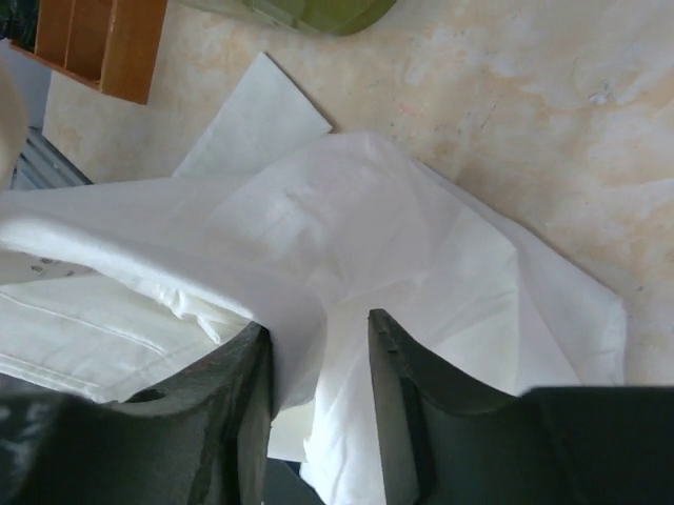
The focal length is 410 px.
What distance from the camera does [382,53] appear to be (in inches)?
11.15

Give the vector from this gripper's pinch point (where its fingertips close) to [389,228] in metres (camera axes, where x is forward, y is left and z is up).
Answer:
(0.095, -0.035, 0.036)

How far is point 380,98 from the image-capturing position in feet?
0.936

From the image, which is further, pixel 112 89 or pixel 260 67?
pixel 112 89

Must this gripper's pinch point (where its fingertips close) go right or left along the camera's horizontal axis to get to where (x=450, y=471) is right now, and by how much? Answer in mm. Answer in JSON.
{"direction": "right", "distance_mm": 20}

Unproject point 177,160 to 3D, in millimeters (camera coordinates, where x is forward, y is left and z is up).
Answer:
(421, 163, 98)

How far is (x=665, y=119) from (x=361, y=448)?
226mm

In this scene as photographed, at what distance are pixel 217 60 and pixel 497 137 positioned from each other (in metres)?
0.270

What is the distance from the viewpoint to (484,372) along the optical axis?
218 millimetres

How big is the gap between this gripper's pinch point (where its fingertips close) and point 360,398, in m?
0.100

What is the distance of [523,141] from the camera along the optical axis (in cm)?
23.5

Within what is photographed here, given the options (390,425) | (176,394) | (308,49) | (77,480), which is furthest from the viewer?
(308,49)

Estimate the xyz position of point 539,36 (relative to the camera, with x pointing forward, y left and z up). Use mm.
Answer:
(228, -113, 123)

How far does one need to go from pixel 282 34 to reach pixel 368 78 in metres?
0.095

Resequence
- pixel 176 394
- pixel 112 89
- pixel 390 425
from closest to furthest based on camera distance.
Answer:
pixel 176 394 < pixel 390 425 < pixel 112 89

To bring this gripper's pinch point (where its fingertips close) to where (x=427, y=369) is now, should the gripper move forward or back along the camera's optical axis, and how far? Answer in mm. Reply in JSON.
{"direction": "back", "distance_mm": 62}

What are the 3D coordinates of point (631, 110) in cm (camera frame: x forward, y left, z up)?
(20.6, -14.9, 7.3)

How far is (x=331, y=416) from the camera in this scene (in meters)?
0.226

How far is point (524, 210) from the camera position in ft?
0.775

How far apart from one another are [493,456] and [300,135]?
1.011 ft

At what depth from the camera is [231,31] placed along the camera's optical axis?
36.6 centimetres

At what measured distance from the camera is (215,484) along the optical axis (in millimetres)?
65

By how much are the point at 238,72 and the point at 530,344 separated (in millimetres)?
319

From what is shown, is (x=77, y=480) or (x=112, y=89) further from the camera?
(x=112, y=89)

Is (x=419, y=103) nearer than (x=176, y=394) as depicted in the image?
No

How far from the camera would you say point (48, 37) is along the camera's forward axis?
483 millimetres
